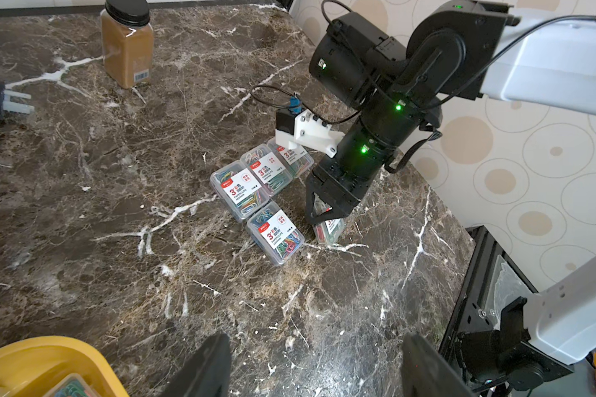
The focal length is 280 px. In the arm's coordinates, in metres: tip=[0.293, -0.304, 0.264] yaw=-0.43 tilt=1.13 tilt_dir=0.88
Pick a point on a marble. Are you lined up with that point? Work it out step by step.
Marble: pixel (84, 240)
Spot straight below the gripper: (193, 377)
Error right in the image: about -0.131 m
Error up in the image: about 0.109 m
Image right, in the arm's axes = (cos(yaw), sin(yaw)) = (cos(-0.43), sin(-0.43)) = (0.909, -0.417)
Image up, in the arm's axes = (-sin(yaw), cos(yaw)) = (0.417, 0.909)
Move = error right * image right + error up * image up = -0.131 * (0.909, -0.417) + 0.109 * (0.417, 0.909) = (-0.074, 0.154) m
Target = tip + move = (0.293, -0.304) + (-0.074, 0.154) = (0.219, -0.150) m
Distance to move = sqrt((-0.074)^2 + 0.154^2) = 0.171 m
Lined up (within 0.02 m)? 0.171 >= 0.02, so no
